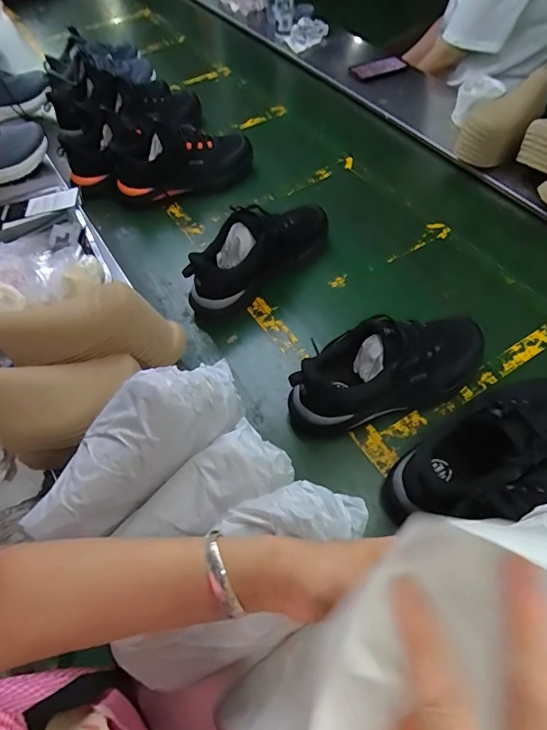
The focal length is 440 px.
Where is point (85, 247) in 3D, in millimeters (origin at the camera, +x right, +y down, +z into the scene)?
(-360, -225, 842)

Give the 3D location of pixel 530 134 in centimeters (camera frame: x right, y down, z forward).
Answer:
(50.4, -45.2, 86.3)

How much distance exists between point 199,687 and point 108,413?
344 millimetres

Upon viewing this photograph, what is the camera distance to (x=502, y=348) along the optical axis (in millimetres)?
741

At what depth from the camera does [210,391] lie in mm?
539

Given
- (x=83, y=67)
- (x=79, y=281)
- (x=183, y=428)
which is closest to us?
(x=183, y=428)

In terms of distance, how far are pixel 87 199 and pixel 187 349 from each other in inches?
19.71

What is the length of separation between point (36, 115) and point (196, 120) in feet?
1.78

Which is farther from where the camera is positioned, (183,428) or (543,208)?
(543,208)

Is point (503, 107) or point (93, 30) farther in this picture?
point (93, 30)

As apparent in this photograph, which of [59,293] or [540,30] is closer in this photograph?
[59,293]

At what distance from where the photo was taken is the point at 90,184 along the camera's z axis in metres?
1.03

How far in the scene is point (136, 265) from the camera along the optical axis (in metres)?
1.02

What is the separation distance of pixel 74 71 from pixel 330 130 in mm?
735

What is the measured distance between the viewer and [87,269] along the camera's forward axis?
0.75 m

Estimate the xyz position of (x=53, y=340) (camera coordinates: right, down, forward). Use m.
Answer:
(-0.290, -0.032, 0.580)

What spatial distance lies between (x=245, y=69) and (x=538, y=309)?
3.298 feet

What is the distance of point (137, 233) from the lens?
95.6 cm

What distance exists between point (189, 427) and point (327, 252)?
51.2 centimetres

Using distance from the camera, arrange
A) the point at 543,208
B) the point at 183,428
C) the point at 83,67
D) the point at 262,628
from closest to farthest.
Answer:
the point at 262,628
the point at 183,428
the point at 543,208
the point at 83,67

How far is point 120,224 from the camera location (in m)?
1.00

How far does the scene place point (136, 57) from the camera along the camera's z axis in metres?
1.23

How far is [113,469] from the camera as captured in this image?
456 millimetres
